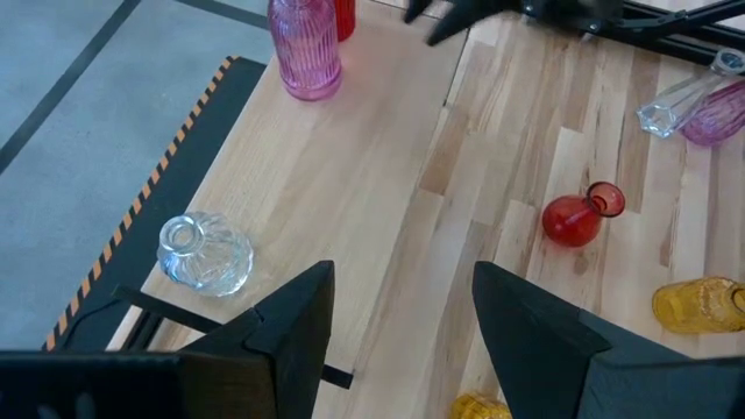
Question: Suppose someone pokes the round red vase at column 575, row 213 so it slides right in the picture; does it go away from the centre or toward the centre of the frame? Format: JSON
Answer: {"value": "away from the centre"}

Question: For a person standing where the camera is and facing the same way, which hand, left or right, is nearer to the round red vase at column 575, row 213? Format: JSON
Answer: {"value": "right"}

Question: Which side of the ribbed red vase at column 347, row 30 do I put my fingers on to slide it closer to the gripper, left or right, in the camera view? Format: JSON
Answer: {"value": "left"}

